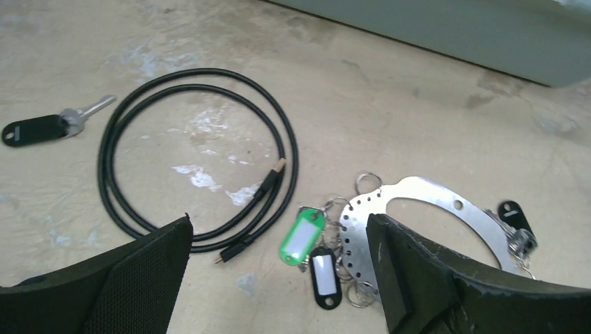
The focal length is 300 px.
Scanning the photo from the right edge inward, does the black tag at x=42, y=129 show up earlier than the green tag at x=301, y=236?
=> No
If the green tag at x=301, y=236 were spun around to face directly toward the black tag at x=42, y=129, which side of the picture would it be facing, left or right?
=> Left
